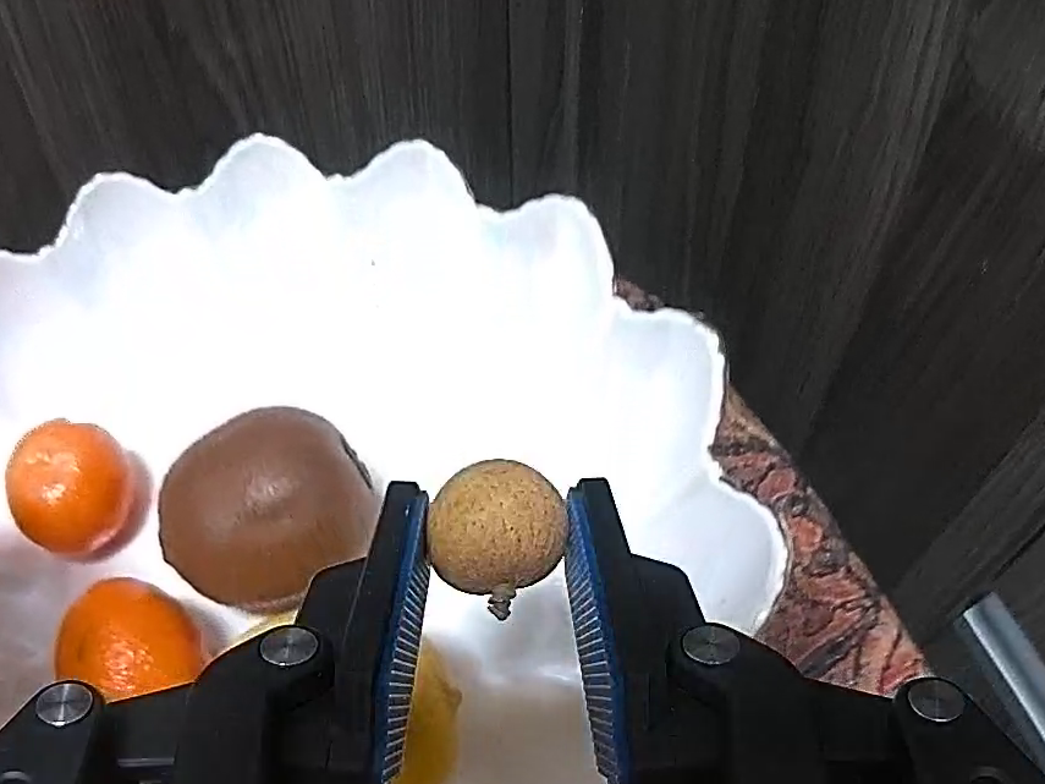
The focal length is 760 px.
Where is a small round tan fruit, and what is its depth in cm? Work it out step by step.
Position in the image: (496, 524)
Edges: (445, 581), (546, 479)
Apparent span = √((546 − 445)² + (581 − 479)²) = 144 px
Actual span ≈ 2.3 cm
Distance = focal length × actual span ÷ apparent span = 760 × 2.3 ÷ 144 = 12.1 cm
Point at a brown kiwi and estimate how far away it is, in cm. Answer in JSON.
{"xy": [265, 516], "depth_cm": 17.9}
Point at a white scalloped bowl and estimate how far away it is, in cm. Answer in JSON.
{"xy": [361, 245], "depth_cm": 26.4}
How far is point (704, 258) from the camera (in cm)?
39.0
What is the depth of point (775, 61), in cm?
28.6
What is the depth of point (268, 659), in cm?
7.2
